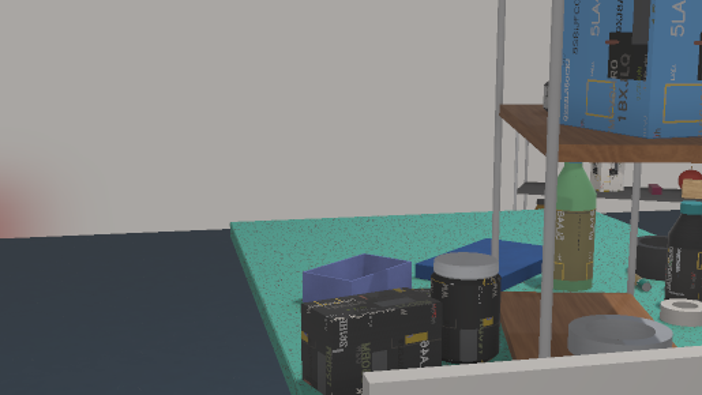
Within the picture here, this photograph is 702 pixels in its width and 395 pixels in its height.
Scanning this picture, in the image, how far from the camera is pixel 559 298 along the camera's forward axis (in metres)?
1.239

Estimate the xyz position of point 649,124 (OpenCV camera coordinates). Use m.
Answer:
(0.258, -0.063, 0.815)

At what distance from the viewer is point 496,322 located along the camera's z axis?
1038 mm

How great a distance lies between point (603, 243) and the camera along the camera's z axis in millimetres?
1642

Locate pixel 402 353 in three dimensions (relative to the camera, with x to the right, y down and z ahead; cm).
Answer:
(5.3, 15.9, 96.3)

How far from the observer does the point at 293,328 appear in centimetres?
116.6

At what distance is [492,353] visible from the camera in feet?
3.405

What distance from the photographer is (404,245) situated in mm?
1627

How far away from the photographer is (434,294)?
1.040 m

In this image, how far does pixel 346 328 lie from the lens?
0.927 meters

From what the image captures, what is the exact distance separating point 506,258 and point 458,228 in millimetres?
343

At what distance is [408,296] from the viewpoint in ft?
3.282

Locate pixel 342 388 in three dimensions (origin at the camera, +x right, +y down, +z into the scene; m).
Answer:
(-0.008, 0.189, 0.935)
